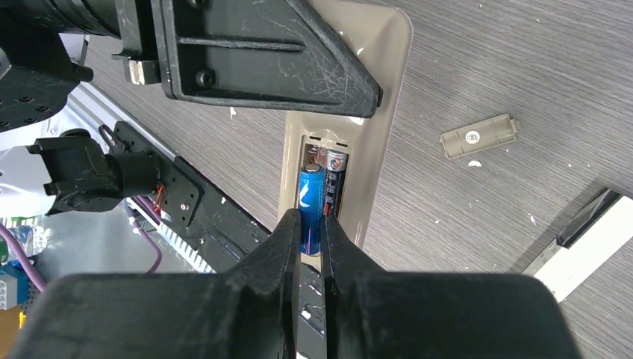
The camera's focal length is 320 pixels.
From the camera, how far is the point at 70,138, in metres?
0.367
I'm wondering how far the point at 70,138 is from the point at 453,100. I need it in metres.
0.413
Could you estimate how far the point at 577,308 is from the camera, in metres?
0.262
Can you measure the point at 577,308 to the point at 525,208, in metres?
0.090
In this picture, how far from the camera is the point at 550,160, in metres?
0.257
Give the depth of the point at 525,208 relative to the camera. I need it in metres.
0.270
